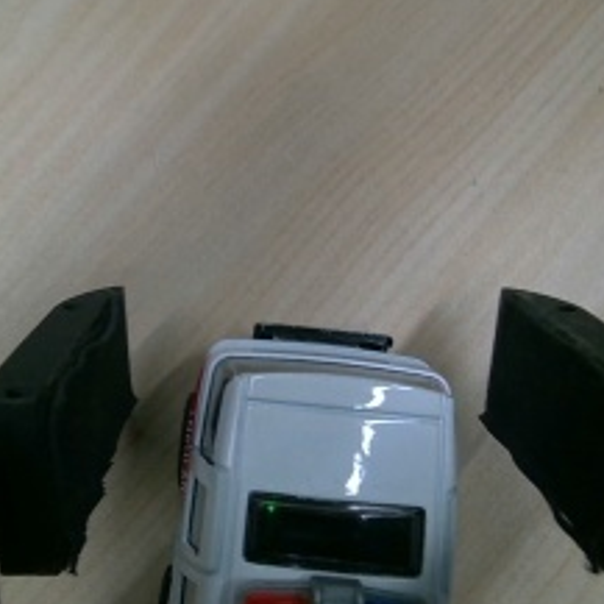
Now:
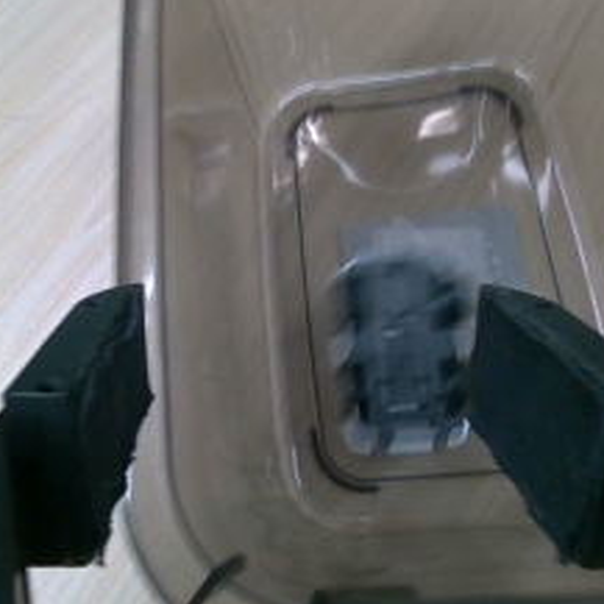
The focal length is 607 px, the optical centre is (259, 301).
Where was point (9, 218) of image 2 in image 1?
out of view
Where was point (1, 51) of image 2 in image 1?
out of view
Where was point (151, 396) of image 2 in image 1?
on the gripper
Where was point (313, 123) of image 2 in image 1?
out of view
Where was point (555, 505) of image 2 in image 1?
on the gripper
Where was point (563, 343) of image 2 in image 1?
on the gripper
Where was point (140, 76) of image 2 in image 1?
out of view
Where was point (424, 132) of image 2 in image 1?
out of view
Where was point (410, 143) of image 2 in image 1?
out of view
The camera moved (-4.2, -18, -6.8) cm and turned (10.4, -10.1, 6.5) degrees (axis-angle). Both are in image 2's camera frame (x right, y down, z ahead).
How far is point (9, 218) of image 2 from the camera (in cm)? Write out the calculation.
Match in image 1: out of view, so can't triangulate
Depth by eye ≈ 29.5 cm
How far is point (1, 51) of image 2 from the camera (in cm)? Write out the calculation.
Match in image 1: out of view, so can't triangulate
Depth by eye ≈ 33.3 cm
